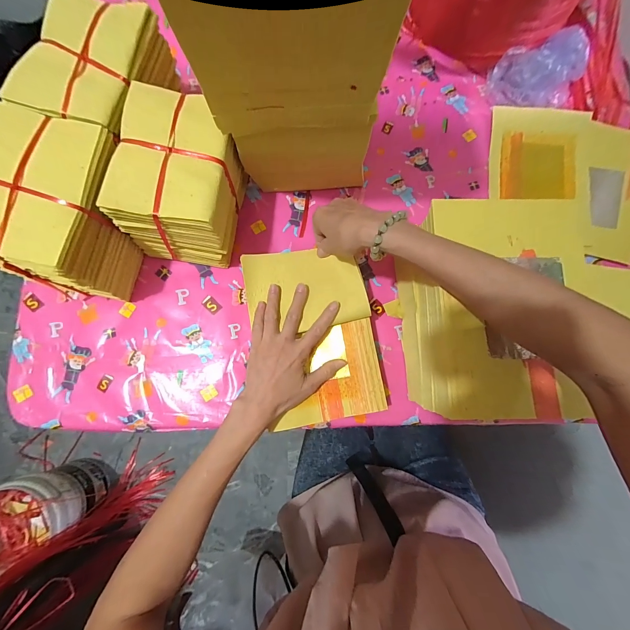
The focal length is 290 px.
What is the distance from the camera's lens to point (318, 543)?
43.0 centimetres

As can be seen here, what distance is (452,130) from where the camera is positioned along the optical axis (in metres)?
0.507

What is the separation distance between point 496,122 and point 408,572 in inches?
25.34

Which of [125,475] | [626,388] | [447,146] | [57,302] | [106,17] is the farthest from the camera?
[125,475]

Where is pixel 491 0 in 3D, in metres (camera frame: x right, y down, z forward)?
(0.274, -0.486, 0.454)

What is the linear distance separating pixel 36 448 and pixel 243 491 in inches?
30.21

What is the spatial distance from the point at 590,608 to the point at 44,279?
3.670 feet

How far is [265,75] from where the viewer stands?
0.257m

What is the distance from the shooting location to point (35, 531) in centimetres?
85.9

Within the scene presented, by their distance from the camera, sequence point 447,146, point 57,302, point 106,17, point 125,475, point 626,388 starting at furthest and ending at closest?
point 125,475 → point 447,146 → point 57,302 → point 106,17 → point 626,388

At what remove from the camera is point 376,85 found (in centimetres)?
26.1

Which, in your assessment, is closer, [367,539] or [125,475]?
[367,539]

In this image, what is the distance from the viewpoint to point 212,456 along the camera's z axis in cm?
32.7

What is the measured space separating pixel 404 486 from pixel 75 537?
3.197 ft

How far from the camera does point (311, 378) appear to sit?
1.235 feet

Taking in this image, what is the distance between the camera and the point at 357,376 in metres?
0.393

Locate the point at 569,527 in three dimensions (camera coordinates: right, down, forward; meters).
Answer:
(0.548, 0.458, 0.630)

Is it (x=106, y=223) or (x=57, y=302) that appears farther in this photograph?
(x=57, y=302)

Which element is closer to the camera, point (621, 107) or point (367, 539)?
point (367, 539)

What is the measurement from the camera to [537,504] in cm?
68.5

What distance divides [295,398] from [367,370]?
10.3 centimetres

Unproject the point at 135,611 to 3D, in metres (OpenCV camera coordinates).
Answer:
(-0.161, 0.266, 0.263)

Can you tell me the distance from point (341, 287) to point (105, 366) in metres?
0.348
